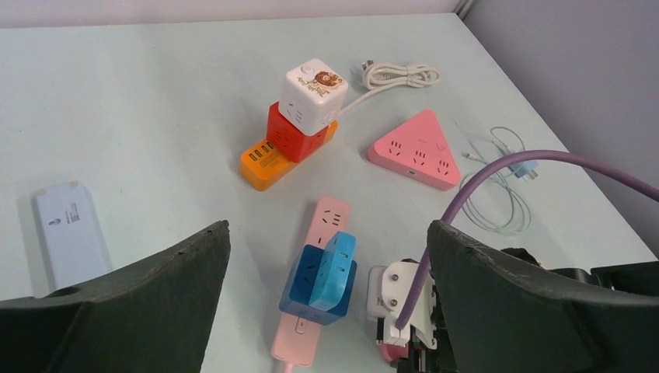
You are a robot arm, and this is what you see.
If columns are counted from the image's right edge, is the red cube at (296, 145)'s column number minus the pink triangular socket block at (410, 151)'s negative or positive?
positive

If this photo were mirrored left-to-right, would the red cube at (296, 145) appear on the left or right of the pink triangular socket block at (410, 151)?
right

